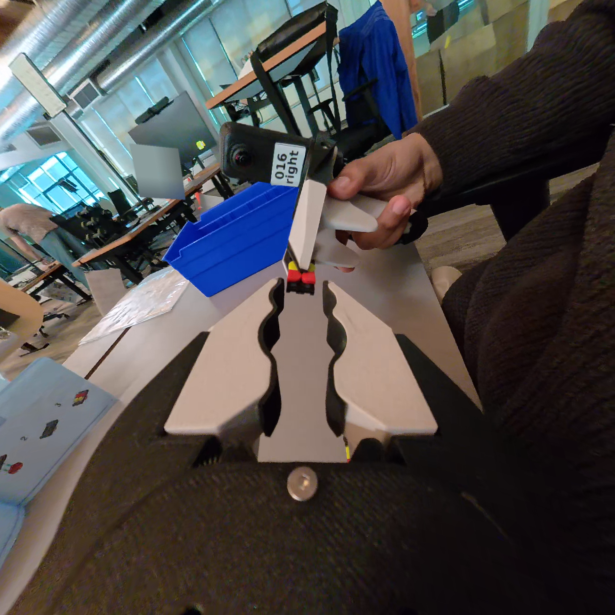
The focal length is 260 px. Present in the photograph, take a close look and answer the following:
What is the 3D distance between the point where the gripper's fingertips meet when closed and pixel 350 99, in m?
2.25

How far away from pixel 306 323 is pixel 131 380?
294 millimetres

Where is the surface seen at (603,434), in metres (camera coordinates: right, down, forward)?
(0.088, 0.038, 0.077)

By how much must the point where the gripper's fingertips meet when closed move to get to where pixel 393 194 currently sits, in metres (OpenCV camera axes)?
(0.083, -0.095, 0.098)

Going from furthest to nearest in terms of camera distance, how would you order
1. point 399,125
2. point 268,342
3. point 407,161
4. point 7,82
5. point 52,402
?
point 7,82 → point 399,125 → point 52,402 → point 407,161 → point 268,342

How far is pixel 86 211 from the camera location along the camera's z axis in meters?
2.09

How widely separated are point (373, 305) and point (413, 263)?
0.08m

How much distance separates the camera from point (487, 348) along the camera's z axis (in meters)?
0.16

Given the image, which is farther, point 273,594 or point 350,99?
point 350,99

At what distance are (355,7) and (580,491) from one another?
6140 mm

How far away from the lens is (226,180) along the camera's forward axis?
176.76 inches

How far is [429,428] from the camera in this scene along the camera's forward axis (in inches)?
2.52

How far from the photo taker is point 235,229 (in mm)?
416

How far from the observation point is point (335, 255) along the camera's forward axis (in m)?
0.21

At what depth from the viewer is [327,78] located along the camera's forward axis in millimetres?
3678

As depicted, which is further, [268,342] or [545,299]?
[545,299]

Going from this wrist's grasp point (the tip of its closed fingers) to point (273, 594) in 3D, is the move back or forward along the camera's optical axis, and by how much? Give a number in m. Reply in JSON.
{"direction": "back", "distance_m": 0.115}

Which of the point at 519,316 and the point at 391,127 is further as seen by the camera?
the point at 391,127

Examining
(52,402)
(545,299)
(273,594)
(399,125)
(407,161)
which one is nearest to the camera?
(273,594)

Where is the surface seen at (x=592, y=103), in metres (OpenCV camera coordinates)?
(0.252, -0.180, 0.228)

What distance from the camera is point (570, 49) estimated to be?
22.6cm

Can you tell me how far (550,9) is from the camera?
9.664ft

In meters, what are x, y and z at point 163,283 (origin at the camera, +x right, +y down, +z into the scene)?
(-0.381, -0.062, 0.682)

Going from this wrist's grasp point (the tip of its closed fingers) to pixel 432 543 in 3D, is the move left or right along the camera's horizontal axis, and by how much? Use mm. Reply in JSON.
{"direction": "right", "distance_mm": 21}

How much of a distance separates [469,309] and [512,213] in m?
0.21

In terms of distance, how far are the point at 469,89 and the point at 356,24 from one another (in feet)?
6.81

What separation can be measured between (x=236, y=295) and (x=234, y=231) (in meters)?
0.11
